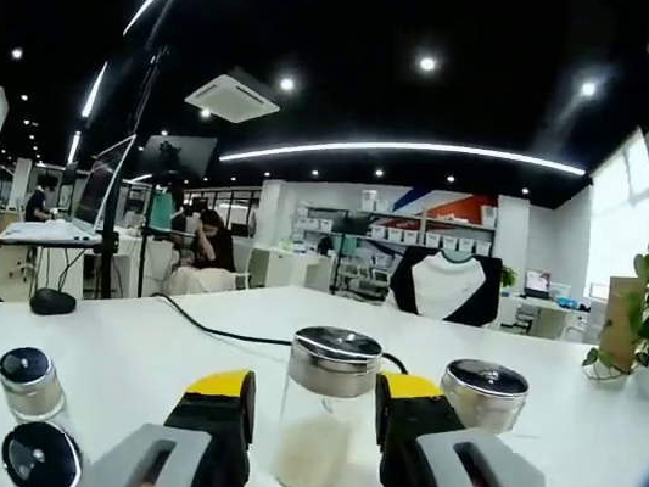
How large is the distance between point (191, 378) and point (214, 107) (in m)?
3.452

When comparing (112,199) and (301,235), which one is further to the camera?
(301,235)

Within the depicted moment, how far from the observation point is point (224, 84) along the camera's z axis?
7.472 feet

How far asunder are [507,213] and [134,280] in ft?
17.970

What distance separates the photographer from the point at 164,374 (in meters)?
0.226

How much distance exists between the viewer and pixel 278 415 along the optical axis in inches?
8.34

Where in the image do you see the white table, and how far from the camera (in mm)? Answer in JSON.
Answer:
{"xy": [172, 356], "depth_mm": 273}

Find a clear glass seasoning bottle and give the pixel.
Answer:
(320, 416)

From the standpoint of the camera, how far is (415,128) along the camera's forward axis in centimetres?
338.8

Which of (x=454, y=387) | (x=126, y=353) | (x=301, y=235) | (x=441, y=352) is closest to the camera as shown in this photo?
(x=454, y=387)

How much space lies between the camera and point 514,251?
376.0 cm

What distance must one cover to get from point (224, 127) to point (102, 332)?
4.594 m

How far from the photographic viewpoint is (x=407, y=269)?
1.032m

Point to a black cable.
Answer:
(229, 335)

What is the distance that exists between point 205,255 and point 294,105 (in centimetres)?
250.0

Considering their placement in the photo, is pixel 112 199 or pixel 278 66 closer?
pixel 112 199

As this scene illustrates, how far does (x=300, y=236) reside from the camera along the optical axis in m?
5.705

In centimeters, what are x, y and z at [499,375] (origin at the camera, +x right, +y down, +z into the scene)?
(9.8, 7.0, 10.3)

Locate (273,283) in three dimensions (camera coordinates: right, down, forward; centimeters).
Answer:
(-66.8, 51.5, 329.0)

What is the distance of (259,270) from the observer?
3.337 m
